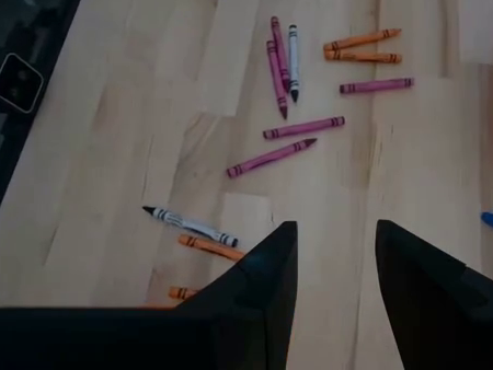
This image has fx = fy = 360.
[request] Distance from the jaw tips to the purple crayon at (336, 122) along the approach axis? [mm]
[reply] 257 millimetres
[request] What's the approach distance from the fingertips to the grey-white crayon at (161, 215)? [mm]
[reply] 190 millimetres
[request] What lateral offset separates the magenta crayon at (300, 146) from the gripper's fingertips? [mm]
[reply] left: 10 millimetres
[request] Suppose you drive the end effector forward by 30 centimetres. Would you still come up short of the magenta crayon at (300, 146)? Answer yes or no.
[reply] no
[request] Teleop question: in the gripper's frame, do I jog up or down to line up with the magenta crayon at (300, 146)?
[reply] down
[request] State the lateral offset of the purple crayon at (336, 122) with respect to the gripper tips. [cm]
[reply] right: 2.6 centimetres
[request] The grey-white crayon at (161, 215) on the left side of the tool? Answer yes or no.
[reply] yes
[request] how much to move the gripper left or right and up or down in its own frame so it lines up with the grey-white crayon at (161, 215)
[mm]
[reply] left: 135 millimetres / down: 91 millimetres
